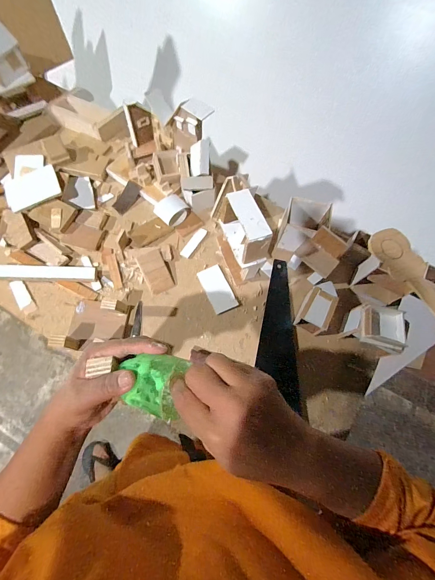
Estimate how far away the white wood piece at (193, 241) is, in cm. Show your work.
Opposite edges: (205, 229), (183, 257)
Real size ~ 8.2 cm
Apparent size = sqrt((205 - 183)**2 + (257 - 229)**2) = 36 px
Focal length ~ 270 px
Distance = focal length * real size / apparent size = 270 * 8.2 / 36 = 61.5 cm
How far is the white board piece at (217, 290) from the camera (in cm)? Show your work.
Opposite edges: (206, 268), (229, 311)
Real size ~ 10.2 cm
Apparent size = sqrt((229 - 206)**2 + (311 - 268)**2) = 49 px
Distance = focal length * real size / apparent size = 270 * 10.2 / 49 = 56.2 cm
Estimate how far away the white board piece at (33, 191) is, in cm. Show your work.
Opposite edges: (6, 199), (58, 179)
Real size ~ 12.1 cm
Apparent size = sqrt((58 - 6)**2 + (199 - 179)**2) = 56 px
Distance = focal length * real size / apparent size = 270 * 12.1 / 56 = 58.3 cm
